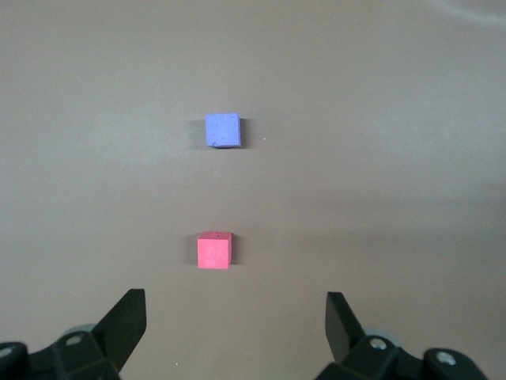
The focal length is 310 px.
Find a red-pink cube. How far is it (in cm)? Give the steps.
Pixel: (213, 251)
Edge pixels: (197, 250), (232, 250)
Span in pixels = 232 − 197 = 35 px
Physical span ≈ 6.8 cm
Distance from the camera = focal length × physical span ÷ span in pixels = 310 × 6.8 ÷ 35 = 60.2 cm
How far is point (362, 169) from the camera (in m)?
0.630
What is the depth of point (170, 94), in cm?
62.1
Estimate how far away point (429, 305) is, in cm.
65.7
